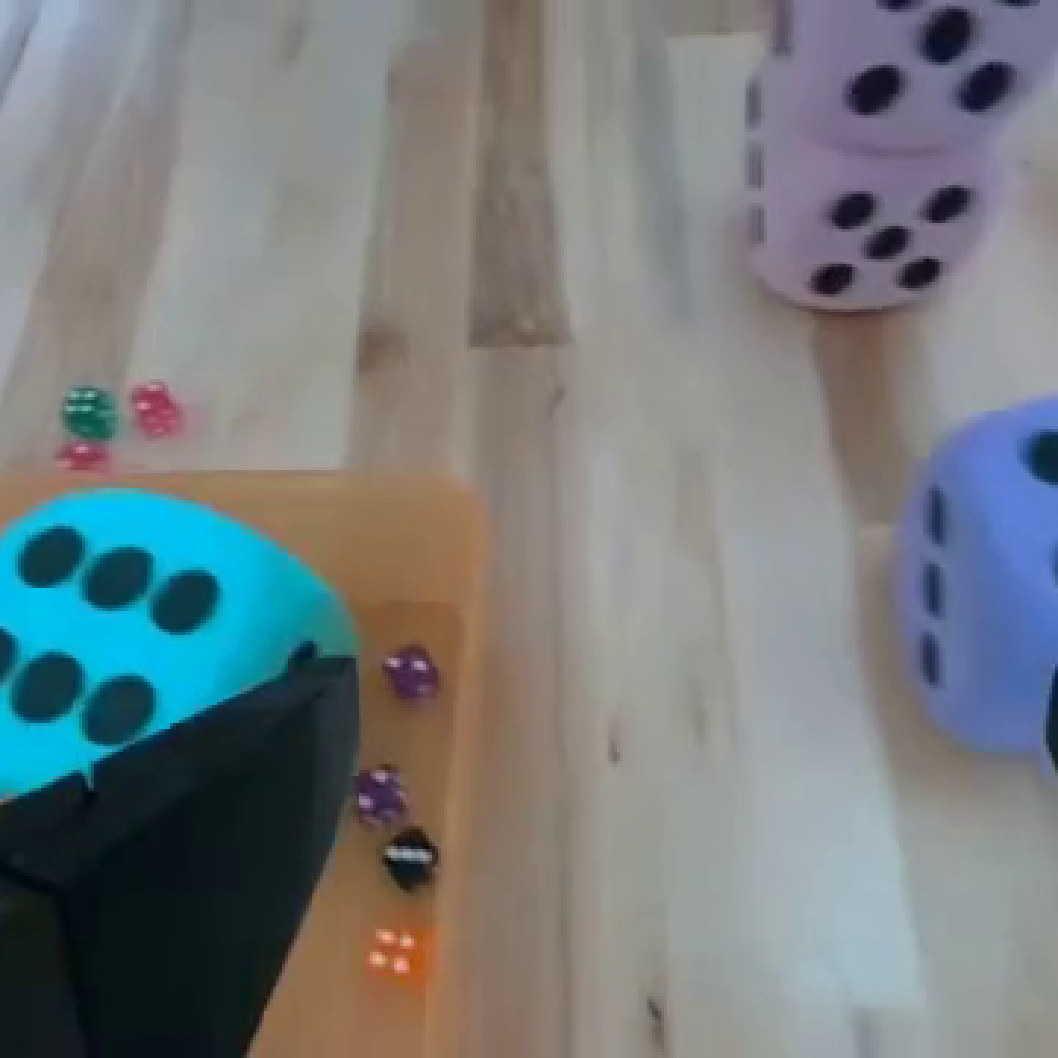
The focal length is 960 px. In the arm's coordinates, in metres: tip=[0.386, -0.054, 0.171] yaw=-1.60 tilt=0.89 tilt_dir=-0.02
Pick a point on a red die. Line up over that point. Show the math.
Red die: at (157, 409)
Where the gripper would land: (659, 935)
Gap right in the image: about -0.179 m
Gap up in the image: about 0.174 m
Image right, in the arm's axes = (cos(yaw), sin(yaw)) = (cos(-1.60), sin(-1.60)) = (-0.029, -1.000)
Image up, in the arm's axes = (-sin(yaw), cos(yaw)) = (1.000, -0.029)
Move = gap right * image right + gap up * image up = -0.179 * (-0.029, -1.000) + 0.174 * (1.000, -0.029) = (0.179, 0.174) m
Goal = tip + move = (0.386, -0.054) + (0.179, 0.174) = (0.565, 0.120) m
Length of the move = sqrt(0.179^2 + 0.174^2) = 0.250 m
Lined up before the move (within 0.02 m)? 0.250 >= 0.02, so no
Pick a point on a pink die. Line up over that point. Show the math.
Pink die: at (915, 69)
Where the gripper would land: (659, 935)
Gap right in the image: about 0.073 m
Gap up in the image: about 0.212 m
Image right, in the arm's axes = (cos(yaw), sin(yaw)) = (cos(-1.60), sin(-1.60)) = (-0.029, -1.000)
Image up, in the arm's axes = (-sin(yaw), cos(yaw)) = (1.000, -0.029)
Move = gap right * image right + gap up * image up = 0.073 * (-0.029, -1.000) + 0.212 * (1.000, -0.029) = (0.210, -0.079) m
Goal = tip + move = (0.386, -0.054) + (0.210, -0.079) = (0.596, -0.133) m
Length of the move = sqrt(0.210^2 + (-0.079)^2) = 0.224 m
Lined up before the move (within 0.02 m)? 0.224 >= 0.02, so no
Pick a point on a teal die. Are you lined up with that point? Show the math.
Teal die: at (130, 606)
Where the gripper would land: (659, 935)
Gap right in the image: about -0.129 m
Gap up in the image: about 0.062 m
Image right, in the arm's axes = (cos(yaw), sin(yaw)) = (cos(-1.60), sin(-1.60)) = (-0.029, -1.000)
Image up, in the arm's axes = (-sin(yaw), cos(yaw)) = (1.000, -0.029)
Move = gap right * image right + gap up * image up = -0.129 * (-0.029, -1.000) + 0.062 * (1.000, -0.029) = (0.066, 0.127) m
Goal = tip + move = (0.386, -0.054) + (0.066, 0.127) = (0.452, 0.073) m
Length of the move = sqrt(0.066^2 + 0.127^2) = 0.143 m
Lined up (within 0.02 m)? 0.143 >= 0.02, so no
